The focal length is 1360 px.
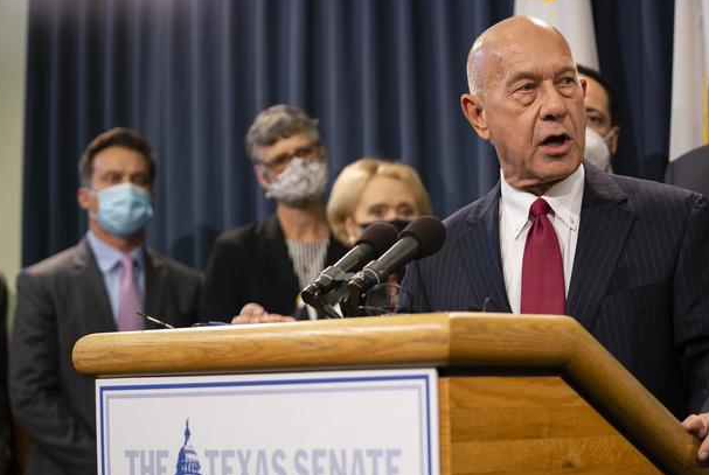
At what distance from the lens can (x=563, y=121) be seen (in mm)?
2446

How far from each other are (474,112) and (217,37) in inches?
130

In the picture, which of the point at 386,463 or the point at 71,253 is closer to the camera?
the point at 386,463

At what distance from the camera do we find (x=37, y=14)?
20.3 ft

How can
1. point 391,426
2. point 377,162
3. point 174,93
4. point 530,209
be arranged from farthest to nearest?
1. point 174,93
2. point 377,162
3. point 530,209
4. point 391,426

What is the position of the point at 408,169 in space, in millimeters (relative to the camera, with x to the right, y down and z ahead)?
(175, -220, 4426)

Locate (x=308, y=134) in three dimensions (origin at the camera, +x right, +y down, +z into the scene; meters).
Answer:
(-0.16, -0.36, 4.79)

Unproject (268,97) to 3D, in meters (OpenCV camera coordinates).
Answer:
(-0.35, -0.57, 5.56)

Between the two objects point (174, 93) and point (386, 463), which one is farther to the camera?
point (174, 93)

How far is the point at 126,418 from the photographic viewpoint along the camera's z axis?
1982 millimetres

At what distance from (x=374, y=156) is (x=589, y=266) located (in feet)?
9.67

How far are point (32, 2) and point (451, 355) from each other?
4997mm

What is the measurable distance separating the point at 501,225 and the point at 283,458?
87 cm

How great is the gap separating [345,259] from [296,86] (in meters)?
3.55

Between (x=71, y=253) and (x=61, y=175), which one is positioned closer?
(x=71, y=253)

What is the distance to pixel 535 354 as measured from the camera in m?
1.69

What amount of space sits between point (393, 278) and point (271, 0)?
205 cm

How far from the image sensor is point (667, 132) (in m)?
4.62

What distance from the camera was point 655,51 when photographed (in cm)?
466

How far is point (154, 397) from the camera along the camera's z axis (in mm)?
1939

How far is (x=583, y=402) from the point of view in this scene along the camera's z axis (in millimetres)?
1805

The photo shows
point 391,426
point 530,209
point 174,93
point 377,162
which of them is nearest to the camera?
point 391,426

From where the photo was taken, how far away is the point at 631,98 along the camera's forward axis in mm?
4673
